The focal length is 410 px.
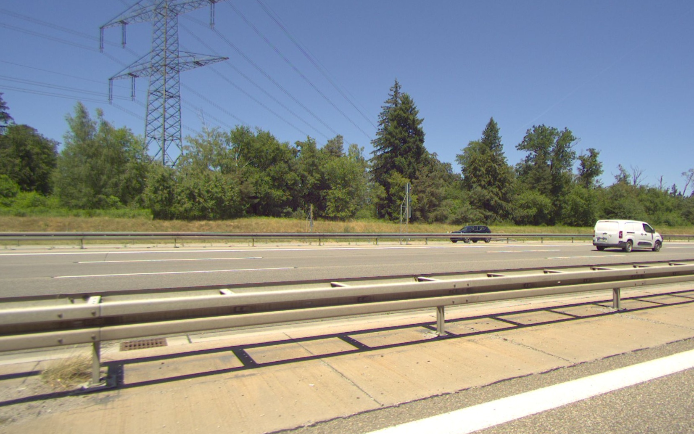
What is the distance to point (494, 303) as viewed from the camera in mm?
7328

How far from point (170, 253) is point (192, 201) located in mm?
40631

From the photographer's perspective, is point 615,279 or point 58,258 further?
point 58,258

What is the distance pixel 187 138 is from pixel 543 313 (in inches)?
2577

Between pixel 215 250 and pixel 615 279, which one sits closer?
pixel 615 279

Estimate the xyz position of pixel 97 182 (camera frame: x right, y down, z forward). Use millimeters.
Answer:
(-34528, -4619, 58419)

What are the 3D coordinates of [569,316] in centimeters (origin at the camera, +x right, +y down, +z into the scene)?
(350, 150, 640)

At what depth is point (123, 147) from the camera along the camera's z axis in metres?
61.6

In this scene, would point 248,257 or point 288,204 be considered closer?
point 248,257

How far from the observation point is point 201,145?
63.6 m

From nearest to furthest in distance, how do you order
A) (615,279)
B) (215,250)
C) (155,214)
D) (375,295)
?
(375,295) < (615,279) < (215,250) < (155,214)

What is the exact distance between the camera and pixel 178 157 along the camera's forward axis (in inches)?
2493

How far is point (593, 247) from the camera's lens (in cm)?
2260

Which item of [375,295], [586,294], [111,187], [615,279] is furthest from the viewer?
[111,187]

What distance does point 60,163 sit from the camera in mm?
56118

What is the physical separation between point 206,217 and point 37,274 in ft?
151

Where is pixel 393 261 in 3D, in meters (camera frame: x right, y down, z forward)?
(1.55, 1.45, 13.83)

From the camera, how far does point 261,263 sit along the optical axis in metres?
12.7

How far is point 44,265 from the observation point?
1152 centimetres

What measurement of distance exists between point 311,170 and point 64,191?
114 ft

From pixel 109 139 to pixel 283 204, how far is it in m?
25.8

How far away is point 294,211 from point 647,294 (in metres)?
62.3

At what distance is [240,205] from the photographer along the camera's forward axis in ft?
225
